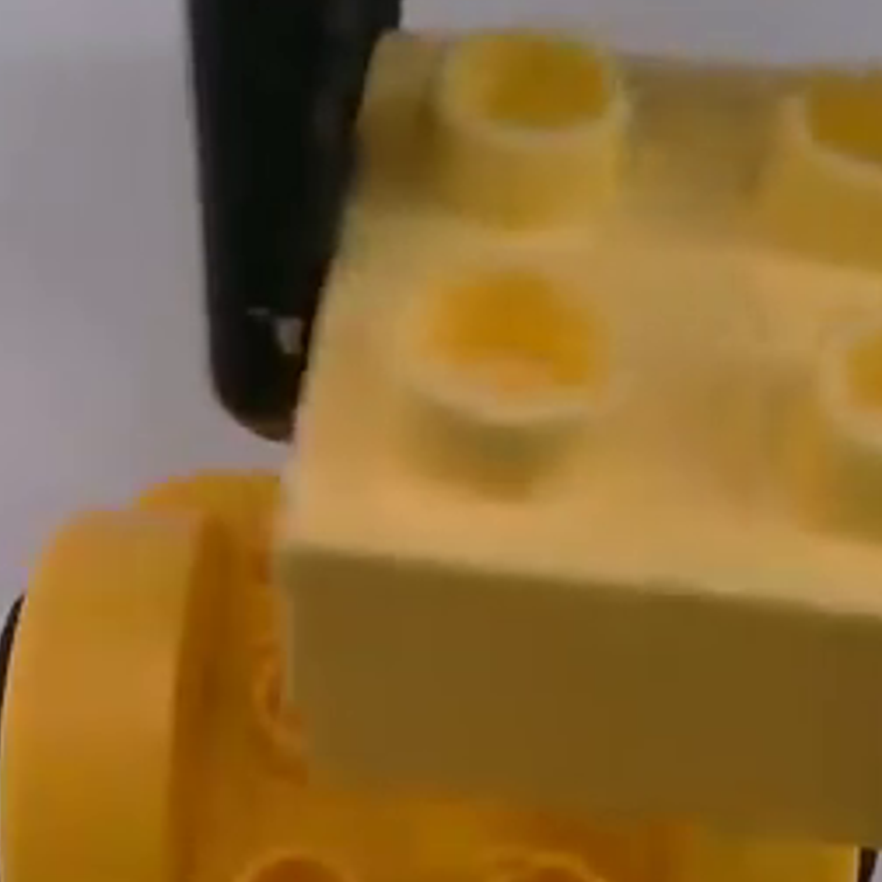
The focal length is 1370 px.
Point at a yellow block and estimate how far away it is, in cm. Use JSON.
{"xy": [687, 509], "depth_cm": 5.6}
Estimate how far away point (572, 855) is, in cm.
8.9
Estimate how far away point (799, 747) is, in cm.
6.1
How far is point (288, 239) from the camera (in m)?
0.061
